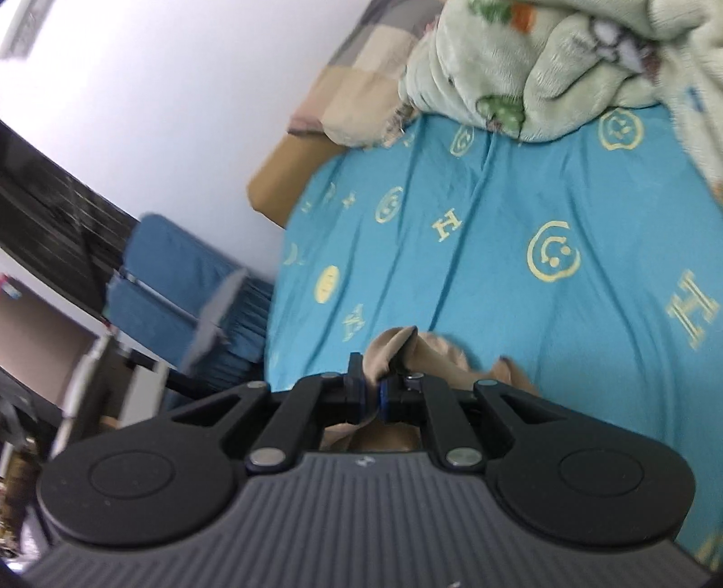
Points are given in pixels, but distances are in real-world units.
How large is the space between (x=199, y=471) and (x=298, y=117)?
1079 millimetres

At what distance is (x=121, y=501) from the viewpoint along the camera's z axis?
34 mm

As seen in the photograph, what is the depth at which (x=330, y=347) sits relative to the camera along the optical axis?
0.521 metres

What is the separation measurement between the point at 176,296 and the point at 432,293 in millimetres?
1432

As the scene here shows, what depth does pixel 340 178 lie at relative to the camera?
3.030 ft

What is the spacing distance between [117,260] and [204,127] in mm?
970

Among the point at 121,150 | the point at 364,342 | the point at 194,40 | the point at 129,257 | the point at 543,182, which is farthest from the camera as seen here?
the point at 129,257

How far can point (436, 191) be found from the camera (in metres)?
0.531

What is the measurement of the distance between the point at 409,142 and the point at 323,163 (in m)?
0.437

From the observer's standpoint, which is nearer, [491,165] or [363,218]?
[491,165]

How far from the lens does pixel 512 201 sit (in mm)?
398

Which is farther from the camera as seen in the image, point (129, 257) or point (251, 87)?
point (129, 257)

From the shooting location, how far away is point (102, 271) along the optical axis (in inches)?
57.49

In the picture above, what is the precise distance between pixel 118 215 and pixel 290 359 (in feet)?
4.391

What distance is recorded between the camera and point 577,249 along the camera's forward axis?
0.293 metres

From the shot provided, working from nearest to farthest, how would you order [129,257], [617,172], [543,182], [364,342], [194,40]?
1. [617,172]
2. [543,182]
3. [364,342]
4. [194,40]
5. [129,257]

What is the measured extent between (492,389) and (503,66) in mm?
416

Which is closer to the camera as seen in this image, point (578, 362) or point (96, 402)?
point (578, 362)

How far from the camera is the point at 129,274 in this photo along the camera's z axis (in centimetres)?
140.6

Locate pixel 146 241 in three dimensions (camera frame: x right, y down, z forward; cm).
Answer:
(-99.8, -17.9, 127.6)

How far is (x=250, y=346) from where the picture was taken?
45.49 inches

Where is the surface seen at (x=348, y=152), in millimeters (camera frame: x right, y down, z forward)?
(-58, -402, 997)

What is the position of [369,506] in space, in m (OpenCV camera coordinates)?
(0.000, 0.036, 0.045)
